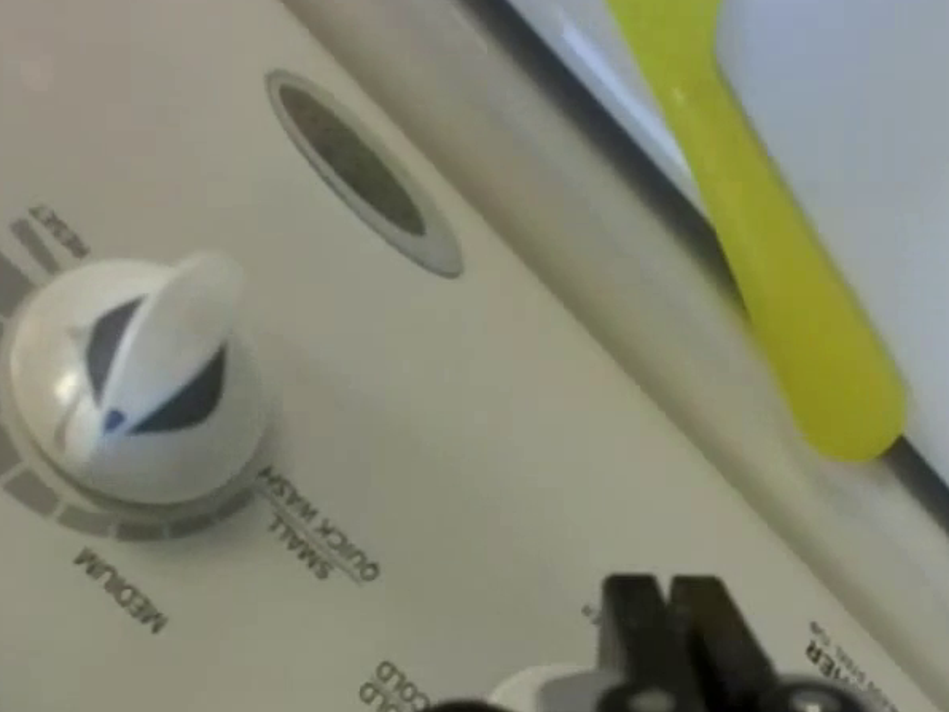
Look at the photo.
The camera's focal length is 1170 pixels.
If the robot grabbed at the view's centre and missed the round white load-size knob, which way should the next attempt move, right or left? left
If this photo were mirrored side-to-side, on which side of centre would the round white load-size knob be: left or right? right
